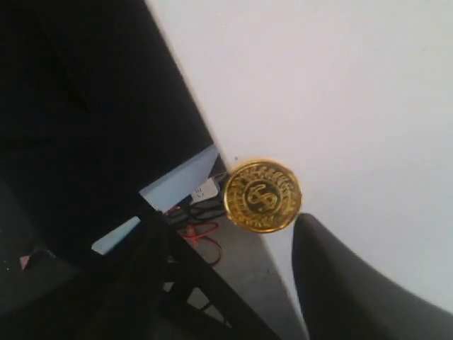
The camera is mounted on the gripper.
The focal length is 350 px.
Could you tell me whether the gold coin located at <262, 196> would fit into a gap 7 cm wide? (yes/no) yes
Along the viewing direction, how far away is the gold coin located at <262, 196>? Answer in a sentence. The distance between the lens and the gold coin located at <262, 196> is 14.9 cm.
